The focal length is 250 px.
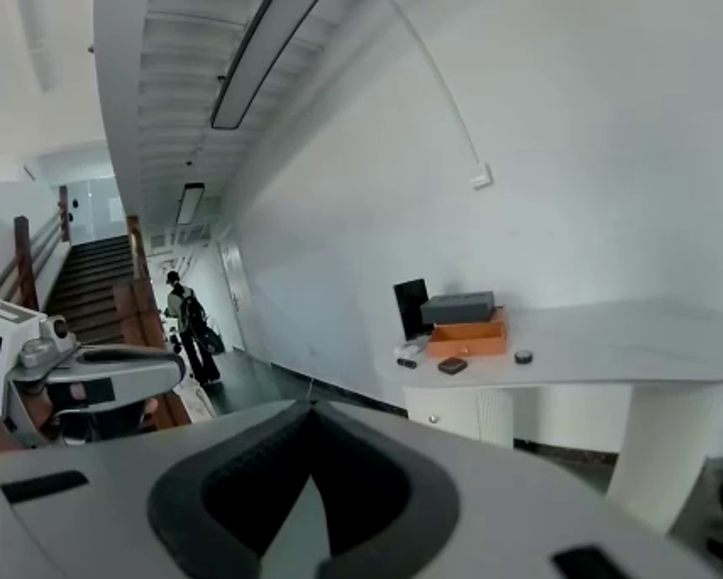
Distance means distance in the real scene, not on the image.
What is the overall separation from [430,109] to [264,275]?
89.70 inches

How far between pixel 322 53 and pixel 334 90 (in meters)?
0.326

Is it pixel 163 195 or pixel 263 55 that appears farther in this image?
pixel 163 195

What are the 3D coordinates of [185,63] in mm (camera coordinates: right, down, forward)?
(-1003, -1395, 1001)

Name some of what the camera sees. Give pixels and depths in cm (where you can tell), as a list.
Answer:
- person [185,319]
- box [469,341]: 77.6 cm

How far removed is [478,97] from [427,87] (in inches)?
10.07

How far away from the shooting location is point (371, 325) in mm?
1707

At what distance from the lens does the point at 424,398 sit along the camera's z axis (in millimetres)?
788

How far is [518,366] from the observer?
0.641 metres

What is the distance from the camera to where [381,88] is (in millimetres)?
1162

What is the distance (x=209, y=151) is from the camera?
6.703 feet

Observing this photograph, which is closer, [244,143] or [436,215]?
[436,215]

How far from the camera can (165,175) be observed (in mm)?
2068

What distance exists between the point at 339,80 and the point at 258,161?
1.279 m

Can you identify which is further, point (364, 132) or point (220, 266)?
point (220, 266)

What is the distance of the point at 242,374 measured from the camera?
313.9 centimetres

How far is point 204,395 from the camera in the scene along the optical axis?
1.071 metres

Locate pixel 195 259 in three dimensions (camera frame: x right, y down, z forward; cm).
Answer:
(-300.7, -53.9, 404.6)
